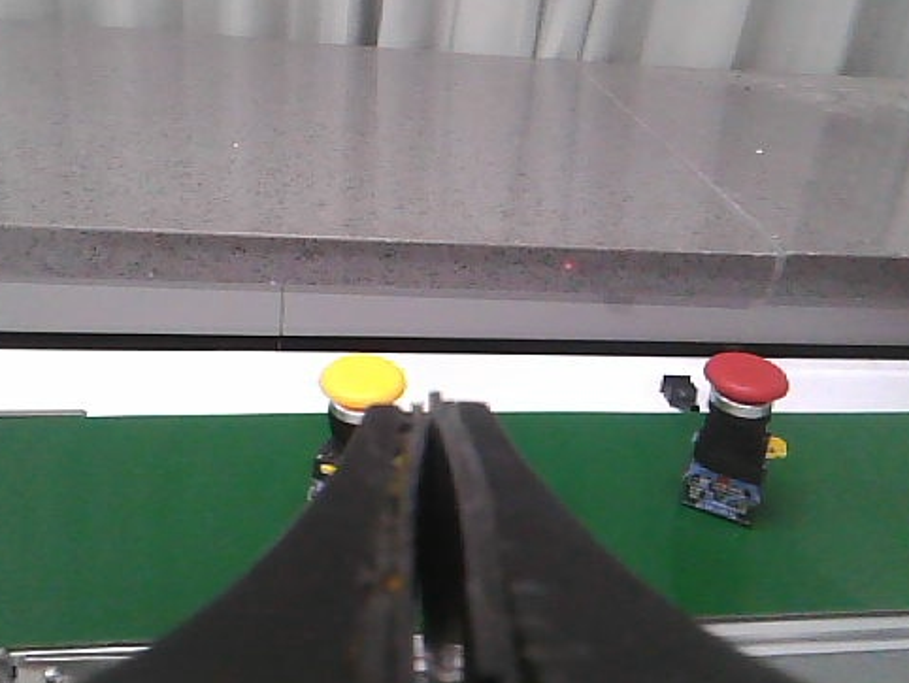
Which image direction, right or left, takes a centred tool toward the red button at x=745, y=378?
Right.
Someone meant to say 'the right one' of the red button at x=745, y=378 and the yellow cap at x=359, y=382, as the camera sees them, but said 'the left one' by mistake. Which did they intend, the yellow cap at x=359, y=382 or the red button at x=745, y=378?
The red button.
